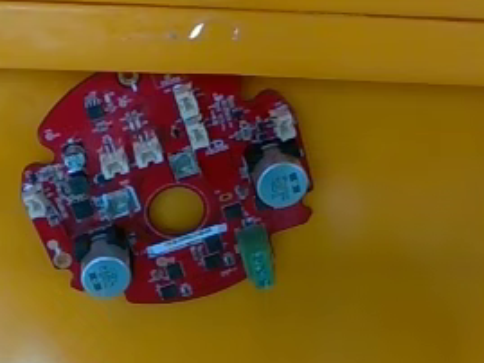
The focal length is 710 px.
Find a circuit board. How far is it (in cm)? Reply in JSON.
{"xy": [108, 151], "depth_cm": 22.1}
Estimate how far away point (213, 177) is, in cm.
23.1
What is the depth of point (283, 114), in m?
0.221
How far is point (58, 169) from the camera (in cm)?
22.3
